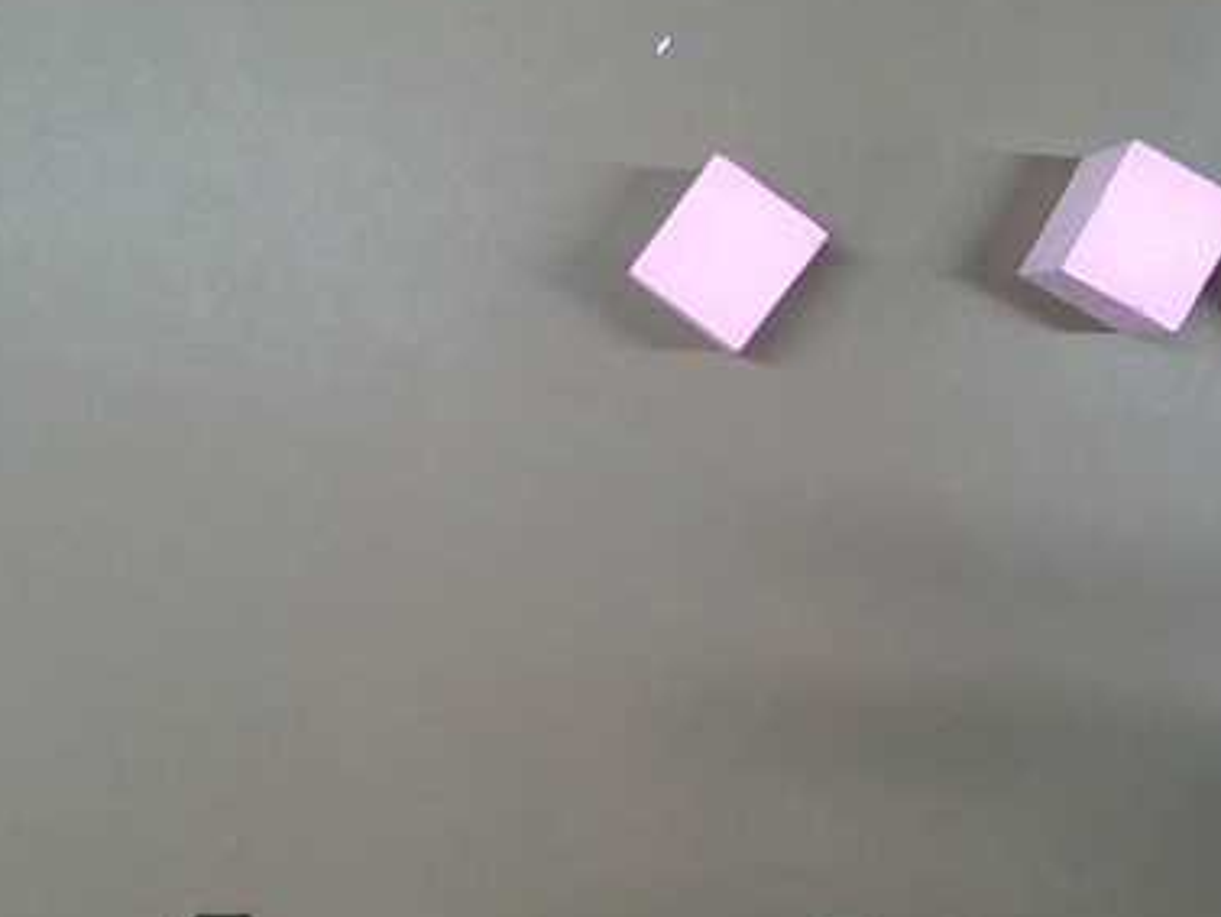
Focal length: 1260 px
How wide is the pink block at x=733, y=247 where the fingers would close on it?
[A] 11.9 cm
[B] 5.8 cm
[B]
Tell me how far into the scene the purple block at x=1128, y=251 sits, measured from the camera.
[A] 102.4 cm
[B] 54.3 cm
[B]
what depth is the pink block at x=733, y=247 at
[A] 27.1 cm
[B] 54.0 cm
[B]
